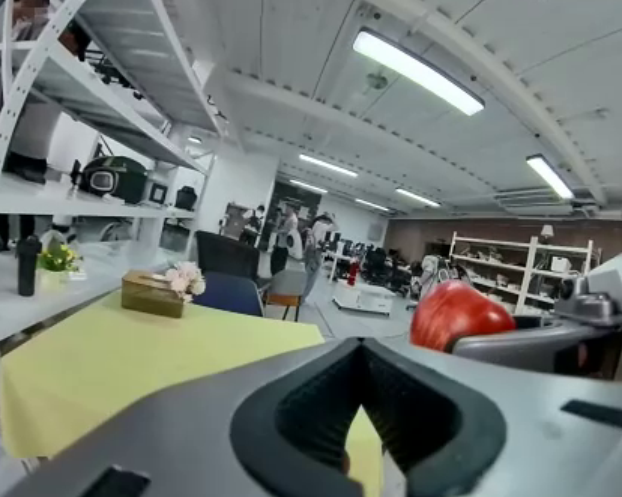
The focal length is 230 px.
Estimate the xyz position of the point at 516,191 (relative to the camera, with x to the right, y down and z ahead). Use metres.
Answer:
(3.774, -1.025, 3.072)

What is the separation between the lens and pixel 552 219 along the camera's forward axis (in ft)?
8.961

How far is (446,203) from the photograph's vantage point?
4.622 m

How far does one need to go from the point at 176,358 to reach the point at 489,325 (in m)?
0.679

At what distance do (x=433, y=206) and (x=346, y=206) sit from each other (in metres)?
2.164

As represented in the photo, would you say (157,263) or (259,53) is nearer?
(157,263)

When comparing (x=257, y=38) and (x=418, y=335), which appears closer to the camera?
(x=418, y=335)

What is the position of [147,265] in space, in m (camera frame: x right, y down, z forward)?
(-1.276, 0.144, 1.654)

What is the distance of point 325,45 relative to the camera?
1.751 metres

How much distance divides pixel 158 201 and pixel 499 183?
4.886m

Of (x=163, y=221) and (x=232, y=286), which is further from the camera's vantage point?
(x=163, y=221)

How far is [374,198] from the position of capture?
5.135 meters

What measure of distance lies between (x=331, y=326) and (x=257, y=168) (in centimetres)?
454.1

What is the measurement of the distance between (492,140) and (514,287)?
2729mm

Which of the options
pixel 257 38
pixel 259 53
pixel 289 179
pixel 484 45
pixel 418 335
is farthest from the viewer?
pixel 289 179

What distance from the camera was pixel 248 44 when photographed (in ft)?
6.558

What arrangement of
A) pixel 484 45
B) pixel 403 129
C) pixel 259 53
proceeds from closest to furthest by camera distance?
pixel 484 45, pixel 259 53, pixel 403 129

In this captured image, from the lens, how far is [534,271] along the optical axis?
2680mm

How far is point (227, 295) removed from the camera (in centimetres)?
117.7

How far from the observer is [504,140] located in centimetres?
202.7

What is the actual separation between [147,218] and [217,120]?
4.017ft

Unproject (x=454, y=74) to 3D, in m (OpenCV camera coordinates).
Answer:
(1.279, -1.640, 1.484)

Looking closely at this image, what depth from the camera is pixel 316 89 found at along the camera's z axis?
256.6 centimetres
